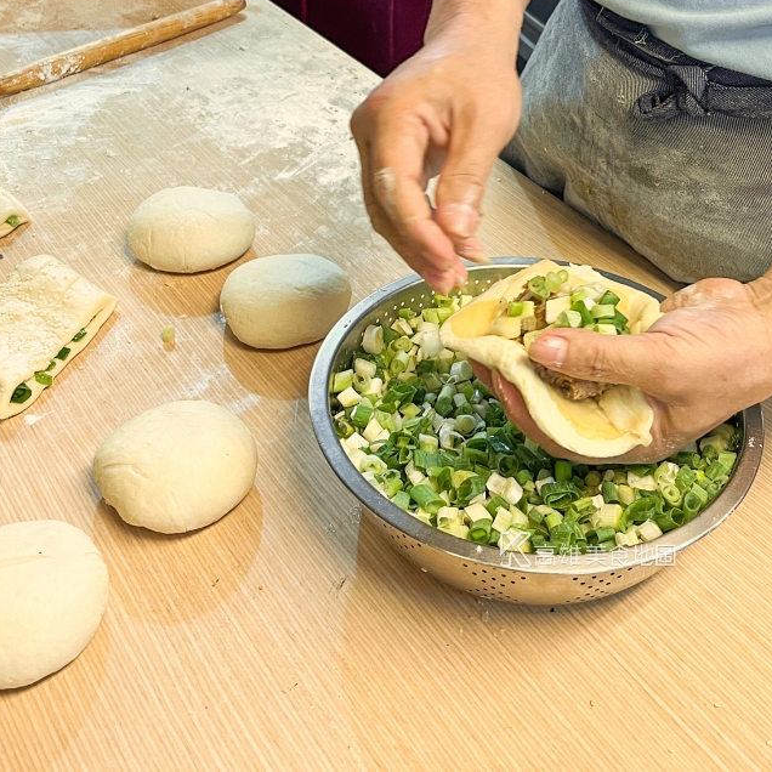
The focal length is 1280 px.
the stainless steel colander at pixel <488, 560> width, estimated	0.210 m.
